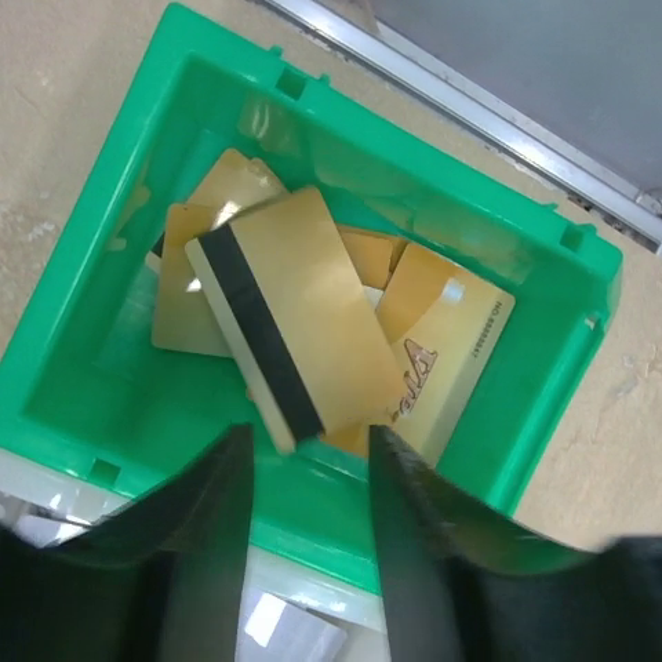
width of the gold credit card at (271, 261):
5 centimeters.
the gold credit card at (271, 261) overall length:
8 centimeters.
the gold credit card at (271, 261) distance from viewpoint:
21 centimeters.
